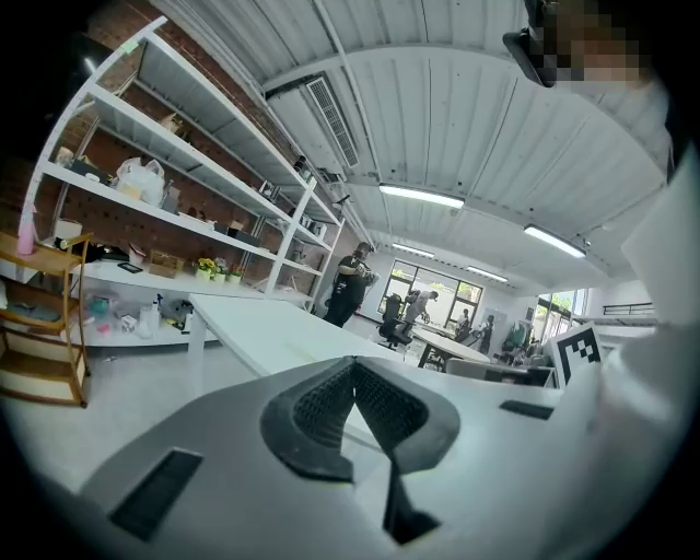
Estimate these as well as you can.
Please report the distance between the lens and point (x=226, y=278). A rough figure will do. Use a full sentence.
From the lens, point (x=226, y=278) is about 146 centimetres away.
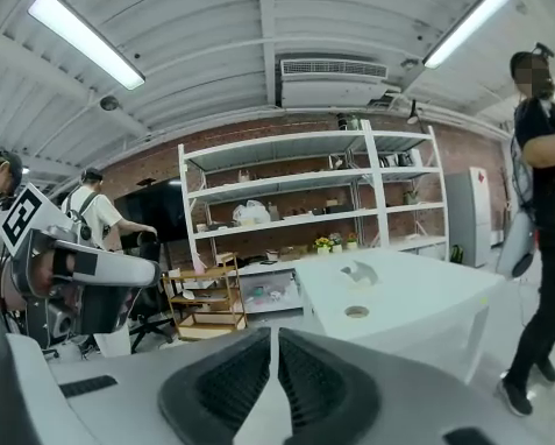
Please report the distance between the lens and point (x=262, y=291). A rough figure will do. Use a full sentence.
From the lens, point (x=262, y=291) is about 199 centimetres away.
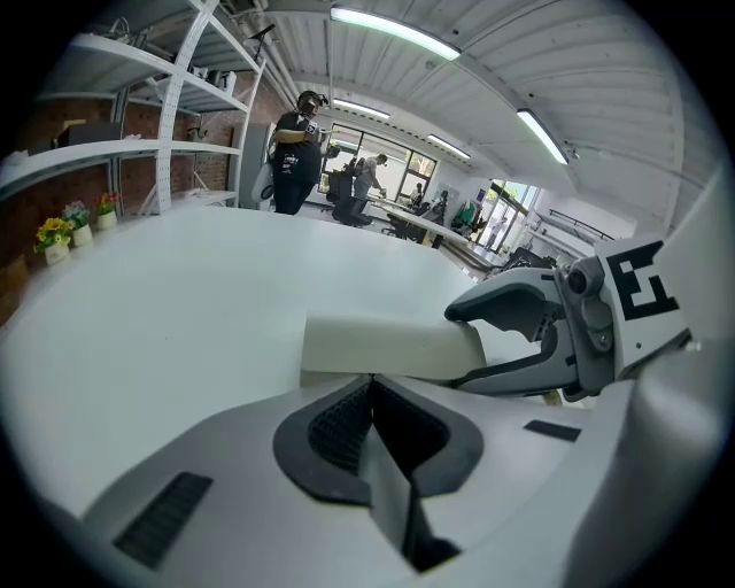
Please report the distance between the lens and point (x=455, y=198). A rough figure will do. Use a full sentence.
From the lens, point (x=455, y=198) is about 487 centimetres away.
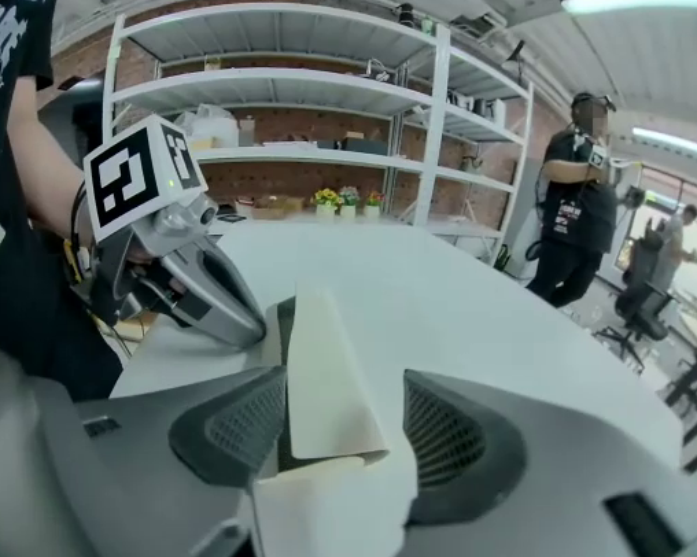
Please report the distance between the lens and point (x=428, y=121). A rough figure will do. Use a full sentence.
From the lens, point (x=428, y=121) is about 109 centimetres away.
